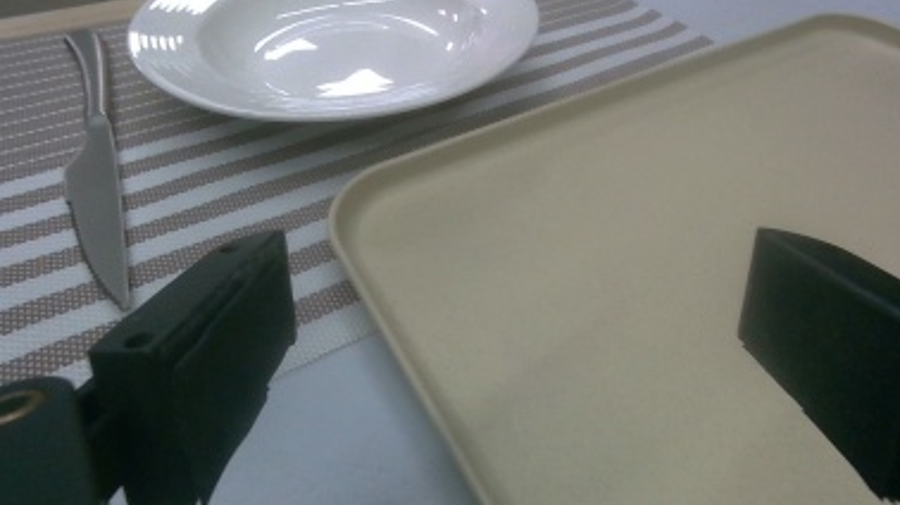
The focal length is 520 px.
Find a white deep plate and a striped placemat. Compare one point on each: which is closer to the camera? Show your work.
White deep plate: pixel (332, 29), depth ≈ 31.8 cm
Striped placemat: pixel (229, 177), depth ≈ 23.0 cm
Comparison: 23.0 < 31.8
Closer to the camera: striped placemat
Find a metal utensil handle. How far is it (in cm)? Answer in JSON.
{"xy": [82, 39], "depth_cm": 30.5}
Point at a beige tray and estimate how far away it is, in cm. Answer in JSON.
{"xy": [546, 241], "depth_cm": 20.8}
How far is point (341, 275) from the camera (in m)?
0.195
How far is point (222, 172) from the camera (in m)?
0.233
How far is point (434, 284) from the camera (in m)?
0.192
